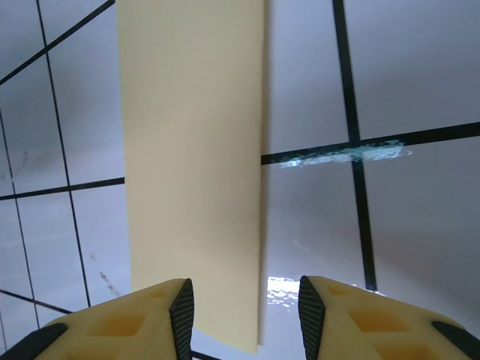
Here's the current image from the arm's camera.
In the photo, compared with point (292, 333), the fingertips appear higher.
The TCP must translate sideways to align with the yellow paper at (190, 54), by 2.5 cm to the left.
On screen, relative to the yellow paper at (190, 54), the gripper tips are lower.
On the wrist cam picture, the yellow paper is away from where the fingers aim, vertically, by 6.5 cm up.
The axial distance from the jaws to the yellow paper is 8.2 cm.
